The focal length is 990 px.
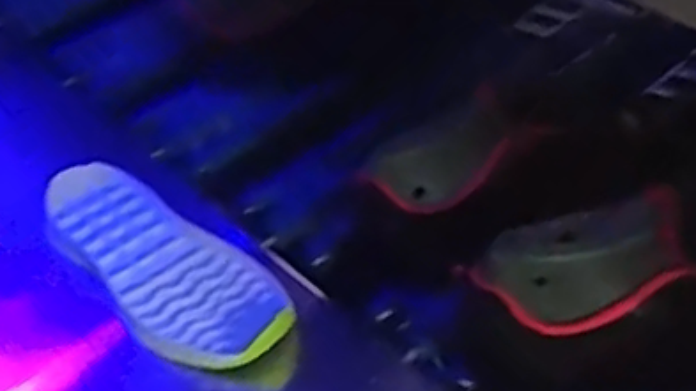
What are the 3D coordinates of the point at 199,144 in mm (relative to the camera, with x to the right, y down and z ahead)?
(-116, -40, 767)

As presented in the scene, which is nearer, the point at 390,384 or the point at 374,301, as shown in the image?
the point at 390,384

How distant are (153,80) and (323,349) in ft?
1.148

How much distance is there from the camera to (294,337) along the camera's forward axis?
0.594 m

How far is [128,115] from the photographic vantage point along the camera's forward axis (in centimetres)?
81.7

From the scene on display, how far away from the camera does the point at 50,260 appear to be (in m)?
0.639

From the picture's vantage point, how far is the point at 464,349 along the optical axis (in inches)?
23.71

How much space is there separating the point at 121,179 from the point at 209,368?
0.176 metres

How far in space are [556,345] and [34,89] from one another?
1.640 feet

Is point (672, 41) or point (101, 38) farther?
point (101, 38)

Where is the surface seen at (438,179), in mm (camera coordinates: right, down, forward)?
(57, -10, 620)

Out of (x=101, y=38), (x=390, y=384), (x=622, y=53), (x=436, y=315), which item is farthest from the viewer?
(x=101, y=38)

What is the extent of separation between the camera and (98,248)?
0.626 m

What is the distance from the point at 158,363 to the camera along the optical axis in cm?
55.8

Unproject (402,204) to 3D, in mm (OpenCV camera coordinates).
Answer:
(34, 6, 616)

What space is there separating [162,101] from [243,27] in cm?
9.5

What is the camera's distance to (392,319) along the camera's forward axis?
634mm

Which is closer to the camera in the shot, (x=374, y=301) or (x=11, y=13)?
(x=374, y=301)

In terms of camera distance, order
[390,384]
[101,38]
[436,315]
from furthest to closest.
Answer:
1. [101,38]
2. [436,315]
3. [390,384]

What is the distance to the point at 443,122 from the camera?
0.642m

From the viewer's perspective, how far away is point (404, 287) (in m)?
0.645

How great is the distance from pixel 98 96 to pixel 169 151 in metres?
0.113

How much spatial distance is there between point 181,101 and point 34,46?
0.585ft
